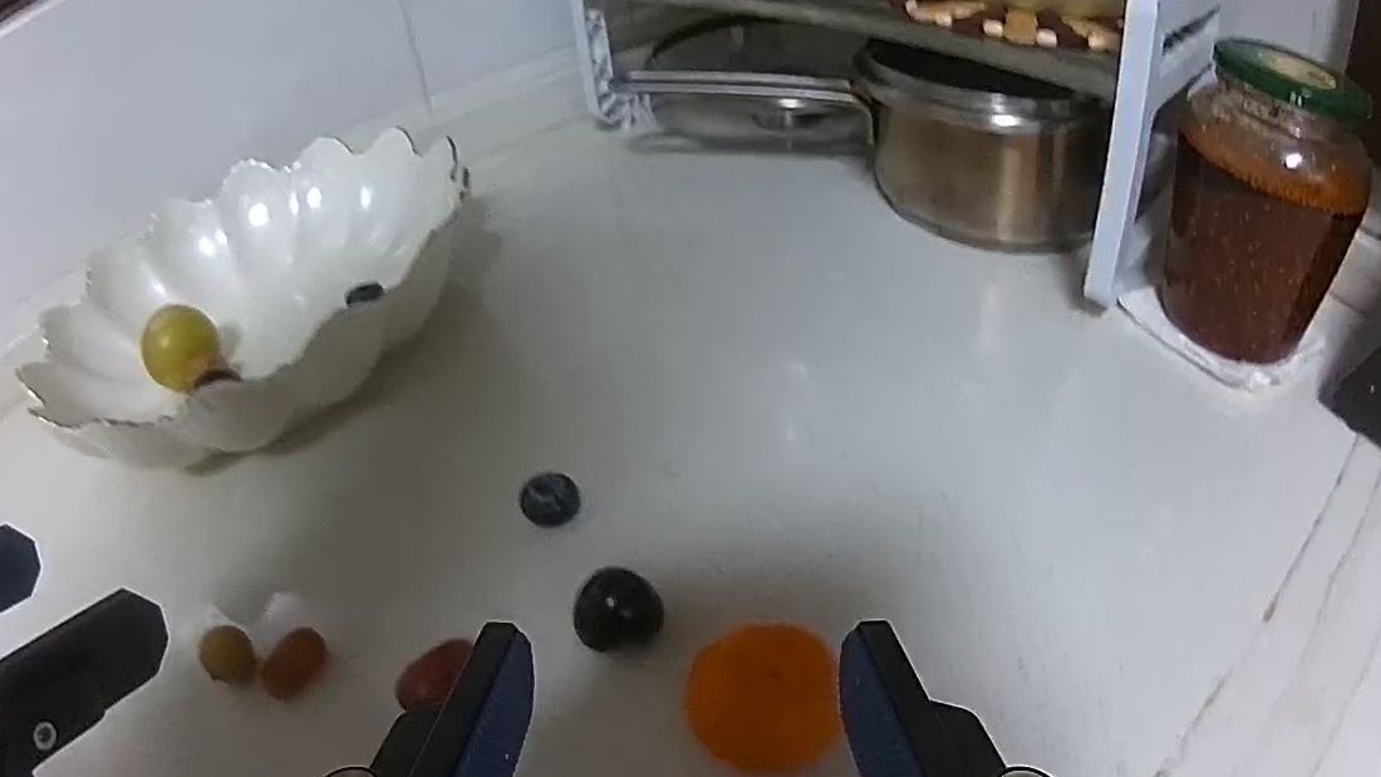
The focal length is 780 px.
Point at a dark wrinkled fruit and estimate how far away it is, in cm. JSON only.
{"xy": [614, 613], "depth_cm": 23.8}
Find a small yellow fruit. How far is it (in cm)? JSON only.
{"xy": [182, 347], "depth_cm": 35.7}
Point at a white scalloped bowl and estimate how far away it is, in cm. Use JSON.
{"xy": [273, 256], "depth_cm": 46.4}
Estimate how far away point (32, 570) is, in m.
0.132
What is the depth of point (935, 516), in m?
0.277
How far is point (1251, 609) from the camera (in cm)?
22.5
